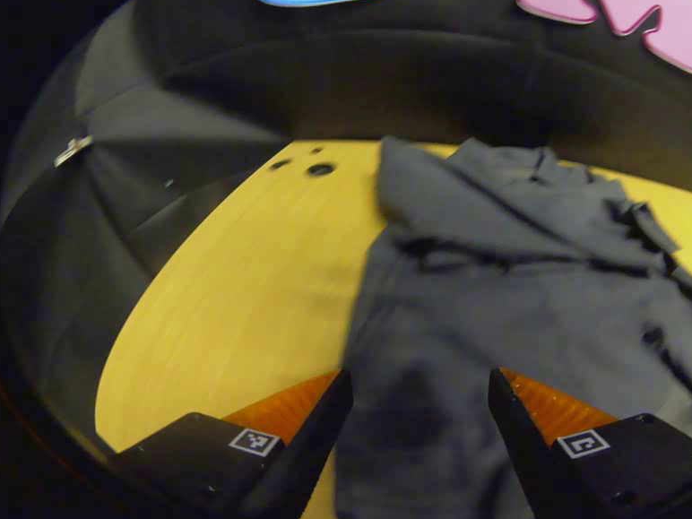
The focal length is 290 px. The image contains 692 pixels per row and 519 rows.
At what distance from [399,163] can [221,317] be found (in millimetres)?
276

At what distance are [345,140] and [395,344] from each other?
0.48 meters

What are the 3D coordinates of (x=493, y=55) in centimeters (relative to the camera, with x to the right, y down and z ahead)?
(18.6, -34.0, 27.3)

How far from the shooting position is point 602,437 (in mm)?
43

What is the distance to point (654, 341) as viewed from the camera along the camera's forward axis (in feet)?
0.44

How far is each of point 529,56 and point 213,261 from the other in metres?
0.54

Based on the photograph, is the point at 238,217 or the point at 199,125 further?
the point at 199,125

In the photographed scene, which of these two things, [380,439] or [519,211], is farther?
[519,211]

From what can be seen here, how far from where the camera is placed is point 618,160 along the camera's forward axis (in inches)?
13.10

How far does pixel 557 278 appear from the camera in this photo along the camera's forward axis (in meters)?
0.23

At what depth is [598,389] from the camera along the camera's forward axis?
0.14 metres

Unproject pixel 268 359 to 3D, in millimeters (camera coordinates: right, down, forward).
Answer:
(-74, 100, 238)

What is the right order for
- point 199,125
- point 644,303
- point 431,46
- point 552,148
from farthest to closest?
point 199,125 > point 552,148 > point 431,46 > point 644,303

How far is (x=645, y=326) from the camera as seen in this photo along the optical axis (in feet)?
0.49

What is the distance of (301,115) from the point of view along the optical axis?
503 millimetres

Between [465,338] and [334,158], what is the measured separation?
1.427 ft

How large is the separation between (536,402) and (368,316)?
0.577 feet

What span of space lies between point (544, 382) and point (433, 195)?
0.22m

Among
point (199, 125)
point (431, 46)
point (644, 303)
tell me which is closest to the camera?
point (644, 303)

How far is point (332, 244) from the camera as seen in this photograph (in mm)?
332

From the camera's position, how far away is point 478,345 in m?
0.20

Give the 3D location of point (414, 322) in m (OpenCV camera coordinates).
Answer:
(0.057, 0.062, 0.236)

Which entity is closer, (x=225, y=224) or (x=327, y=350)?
(x=327, y=350)
